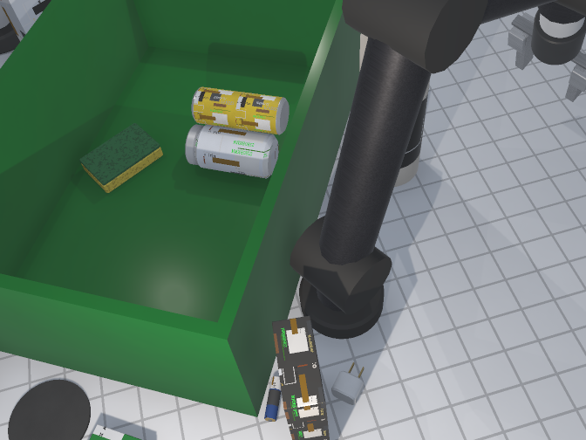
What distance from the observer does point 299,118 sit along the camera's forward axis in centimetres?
70.5

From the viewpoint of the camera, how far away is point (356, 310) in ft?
2.411

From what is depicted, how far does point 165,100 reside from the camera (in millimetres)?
1049

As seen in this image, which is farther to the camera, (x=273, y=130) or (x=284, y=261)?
(x=273, y=130)

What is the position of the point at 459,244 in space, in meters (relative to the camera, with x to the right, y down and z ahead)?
(0.223, 0.032, 0.853)

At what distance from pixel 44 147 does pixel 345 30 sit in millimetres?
448

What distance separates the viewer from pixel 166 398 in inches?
29.99

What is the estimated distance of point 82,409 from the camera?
75.8 cm

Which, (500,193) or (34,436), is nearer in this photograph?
(34,436)

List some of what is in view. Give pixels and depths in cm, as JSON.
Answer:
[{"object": "battery", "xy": [273, 400], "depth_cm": 73.6}, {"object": "plug", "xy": [348, 387], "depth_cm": 72.4}, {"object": "box", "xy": [301, 379], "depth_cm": 58.2}, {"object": "can", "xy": [241, 110], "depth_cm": 89.0}]

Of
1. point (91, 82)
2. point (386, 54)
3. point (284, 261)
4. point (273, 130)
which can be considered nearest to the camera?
point (386, 54)

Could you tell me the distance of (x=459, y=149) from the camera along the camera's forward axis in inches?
37.20

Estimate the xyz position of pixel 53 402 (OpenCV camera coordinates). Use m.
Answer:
(-0.290, 0.221, 0.766)

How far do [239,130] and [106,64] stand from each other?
26.5cm

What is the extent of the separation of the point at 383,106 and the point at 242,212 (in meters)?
0.391

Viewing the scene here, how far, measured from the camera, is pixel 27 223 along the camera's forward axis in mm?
881

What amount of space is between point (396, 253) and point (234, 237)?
8.84 inches

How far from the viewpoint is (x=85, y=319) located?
2.027 feet
